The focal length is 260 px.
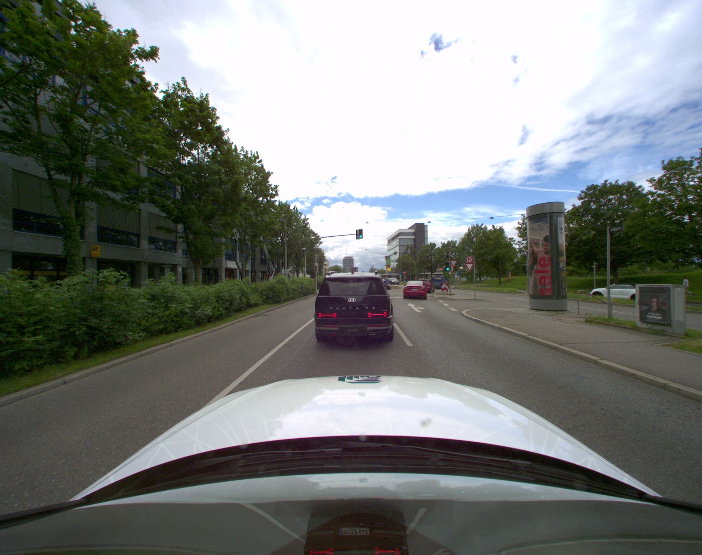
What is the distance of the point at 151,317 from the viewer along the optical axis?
736cm

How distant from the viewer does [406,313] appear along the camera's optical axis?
11.5 metres

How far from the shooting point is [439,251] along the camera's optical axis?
59617mm

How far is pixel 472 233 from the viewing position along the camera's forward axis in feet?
205

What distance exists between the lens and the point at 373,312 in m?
5.50

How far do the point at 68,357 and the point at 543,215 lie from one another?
52.5 feet

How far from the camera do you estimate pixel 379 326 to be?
18.0ft

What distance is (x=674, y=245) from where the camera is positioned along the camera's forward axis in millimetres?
20811

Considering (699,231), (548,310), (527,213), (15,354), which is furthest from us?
(699,231)

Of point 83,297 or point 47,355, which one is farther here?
point 83,297

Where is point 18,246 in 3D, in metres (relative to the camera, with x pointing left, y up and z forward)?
(15.39, 1.34, 11.96)

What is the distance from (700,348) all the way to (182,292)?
1259cm

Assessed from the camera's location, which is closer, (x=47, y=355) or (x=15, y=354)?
(x=15, y=354)

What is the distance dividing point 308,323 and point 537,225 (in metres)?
11.1

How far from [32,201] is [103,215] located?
3486 mm

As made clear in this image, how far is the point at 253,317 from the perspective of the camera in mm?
12133

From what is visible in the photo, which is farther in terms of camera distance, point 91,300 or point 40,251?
point 40,251

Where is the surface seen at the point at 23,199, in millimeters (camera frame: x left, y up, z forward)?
(15531, 3536, 12262)

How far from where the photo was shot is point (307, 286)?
23381 millimetres

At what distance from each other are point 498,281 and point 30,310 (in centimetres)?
5697

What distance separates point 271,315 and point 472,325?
8563 mm

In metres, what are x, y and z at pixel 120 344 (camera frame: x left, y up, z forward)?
(5.70, -1.63, 6.35)

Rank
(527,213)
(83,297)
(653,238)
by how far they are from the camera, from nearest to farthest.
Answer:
(83,297), (527,213), (653,238)
